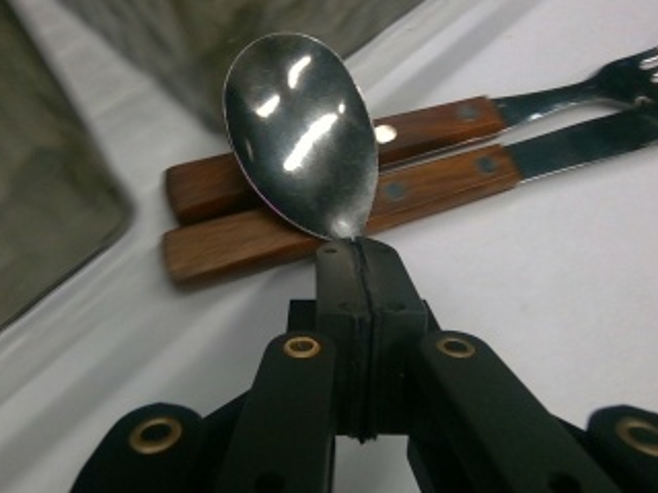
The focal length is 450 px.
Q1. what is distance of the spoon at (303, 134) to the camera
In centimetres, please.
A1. ~9.5 centimetres

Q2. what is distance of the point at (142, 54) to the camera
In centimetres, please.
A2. ~13.0 centimetres

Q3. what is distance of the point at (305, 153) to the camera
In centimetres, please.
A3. ~9.5 centimetres

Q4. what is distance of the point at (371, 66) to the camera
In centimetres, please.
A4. ~15.0 centimetres

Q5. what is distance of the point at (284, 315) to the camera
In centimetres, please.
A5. ~11.3 centimetres

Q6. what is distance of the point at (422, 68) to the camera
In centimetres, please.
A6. ~15.1 centimetres

